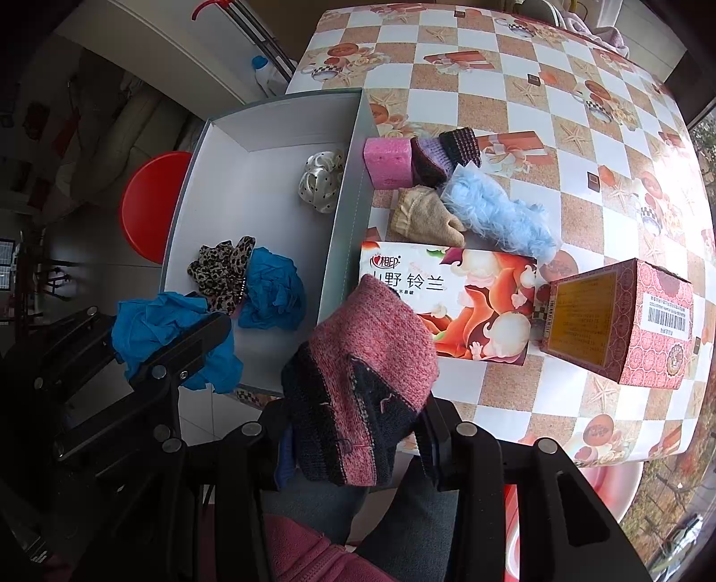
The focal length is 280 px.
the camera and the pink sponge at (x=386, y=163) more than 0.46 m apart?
no
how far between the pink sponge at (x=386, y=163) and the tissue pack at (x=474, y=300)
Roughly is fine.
0.15 m
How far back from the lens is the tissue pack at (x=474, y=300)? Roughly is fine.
0.21 m
